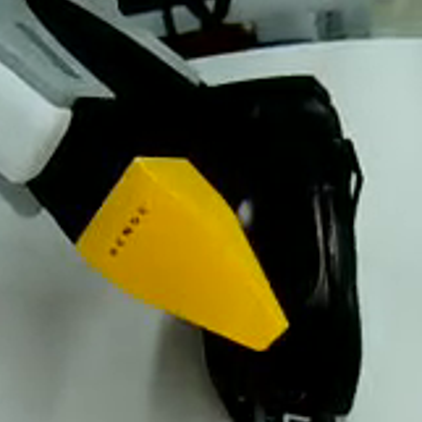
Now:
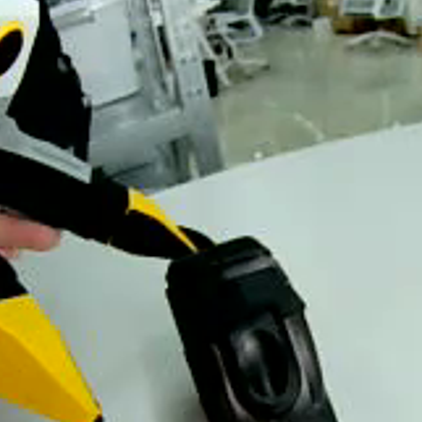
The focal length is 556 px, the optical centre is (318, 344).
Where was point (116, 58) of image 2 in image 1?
out of view
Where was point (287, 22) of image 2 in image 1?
out of view
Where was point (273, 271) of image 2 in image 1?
[332, 119]
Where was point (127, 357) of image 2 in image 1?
hidden
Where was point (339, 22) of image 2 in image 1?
out of view
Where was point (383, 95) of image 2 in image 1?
out of view
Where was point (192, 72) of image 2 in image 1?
out of view
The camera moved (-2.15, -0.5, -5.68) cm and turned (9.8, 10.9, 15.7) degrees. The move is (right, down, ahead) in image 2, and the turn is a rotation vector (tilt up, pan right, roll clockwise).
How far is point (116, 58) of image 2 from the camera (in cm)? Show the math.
Same point in image 1: out of view, so can't triangulate
Depth by eye ≈ 100.3 cm
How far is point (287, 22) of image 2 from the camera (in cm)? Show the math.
Same point in image 1: out of view, so can't triangulate
Depth by eye ≈ 459.4 cm
